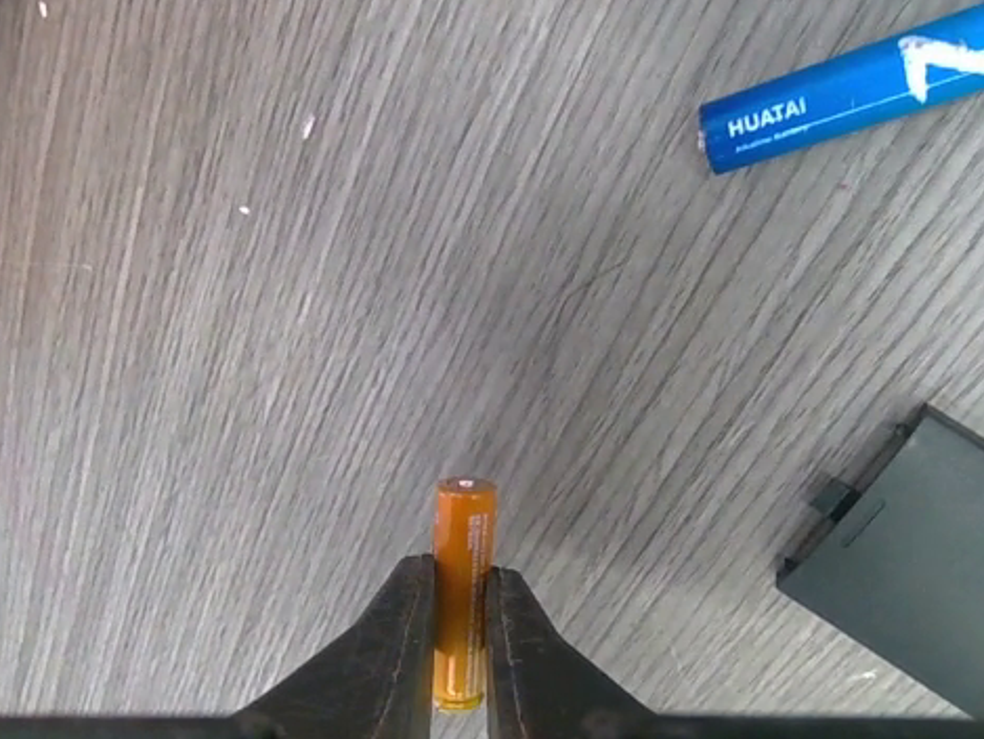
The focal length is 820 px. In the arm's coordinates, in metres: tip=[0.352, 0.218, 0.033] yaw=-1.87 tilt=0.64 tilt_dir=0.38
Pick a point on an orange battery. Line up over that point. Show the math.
Orange battery: at (464, 500)
Going straight down, the gripper lands at: (459, 589)
Error right in the image: about 0.002 m
Error up in the image: about 0.018 m
Image right, in the arm's axes = (cos(yaw), sin(yaw)) = (cos(-1.87), sin(-1.87)) = (-0.295, -0.956)
Image up, in the arm's axes = (-sin(yaw), cos(yaw)) = (0.956, -0.295)
Move = error right * image right + error up * image up = 0.002 * (-0.295, -0.956) + 0.018 * (0.956, -0.295) = (0.017, -0.007) m
Target = tip + move = (0.352, 0.218) + (0.017, -0.007) = (0.369, 0.211) m
Length of the move = sqrt(0.017^2 + (-0.007)^2) = 0.018 m
Lined up already (within 0.02 m)? 0.018 < 0.02, so yes
